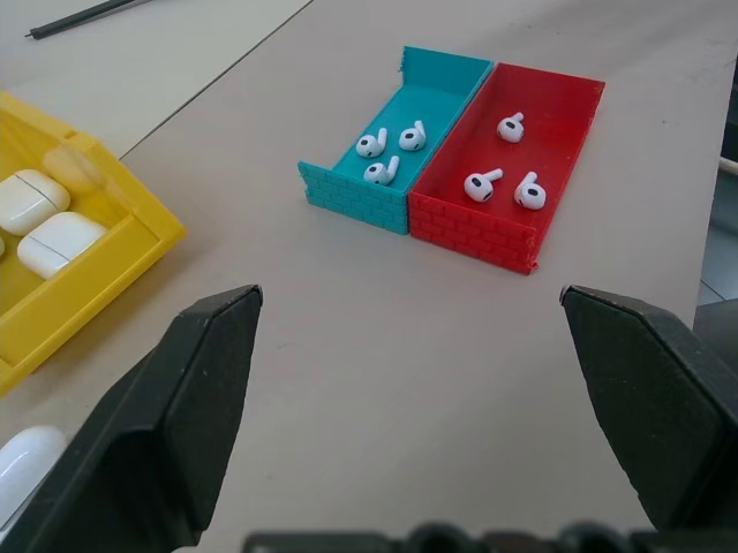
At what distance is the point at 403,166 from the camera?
0.302 metres

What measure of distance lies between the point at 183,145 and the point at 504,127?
0.232 meters

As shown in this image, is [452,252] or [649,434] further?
[452,252]

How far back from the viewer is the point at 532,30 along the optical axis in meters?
0.394

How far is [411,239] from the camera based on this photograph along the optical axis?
267mm

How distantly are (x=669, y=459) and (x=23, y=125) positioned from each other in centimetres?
32.8

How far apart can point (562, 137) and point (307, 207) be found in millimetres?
178

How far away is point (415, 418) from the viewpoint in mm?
203

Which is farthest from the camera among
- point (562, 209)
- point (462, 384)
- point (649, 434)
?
point (562, 209)

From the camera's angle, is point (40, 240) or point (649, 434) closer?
point (649, 434)

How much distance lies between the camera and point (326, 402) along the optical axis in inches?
8.35

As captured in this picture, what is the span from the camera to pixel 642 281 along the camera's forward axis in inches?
9.23

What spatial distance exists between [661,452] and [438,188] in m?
0.225

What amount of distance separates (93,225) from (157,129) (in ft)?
0.428

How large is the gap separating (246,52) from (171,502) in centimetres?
43.2

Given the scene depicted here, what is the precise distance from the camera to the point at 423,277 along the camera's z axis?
249 millimetres

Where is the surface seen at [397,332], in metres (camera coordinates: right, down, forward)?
(0.015, 0.026, 0.230)

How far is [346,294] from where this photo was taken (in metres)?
0.247

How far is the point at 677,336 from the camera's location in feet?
0.232

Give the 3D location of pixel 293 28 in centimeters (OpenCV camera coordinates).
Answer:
(-7.1, -24.3, 43.2)

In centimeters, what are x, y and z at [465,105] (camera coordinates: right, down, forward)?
(6.2, -11.1, 28.6)

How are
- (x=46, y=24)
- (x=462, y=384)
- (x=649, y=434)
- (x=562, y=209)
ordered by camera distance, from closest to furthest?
(x=649, y=434), (x=462, y=384), (x=562, y=209), (x=46, y=24)

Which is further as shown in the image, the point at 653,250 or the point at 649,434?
the point at 653,250
